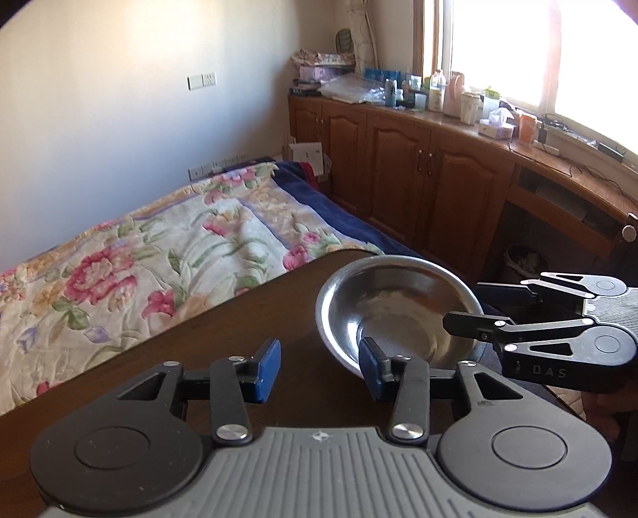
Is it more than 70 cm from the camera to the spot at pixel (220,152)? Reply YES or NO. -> YES.
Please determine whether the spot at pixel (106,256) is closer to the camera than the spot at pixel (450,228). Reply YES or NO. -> YES.
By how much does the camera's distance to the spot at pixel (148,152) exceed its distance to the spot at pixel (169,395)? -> 135.9 cm.
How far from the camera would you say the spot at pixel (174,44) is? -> 112.7 cm.
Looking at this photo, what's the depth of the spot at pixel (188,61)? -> 124.5 cm.
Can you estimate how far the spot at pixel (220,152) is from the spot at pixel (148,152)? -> 47.8 cm.
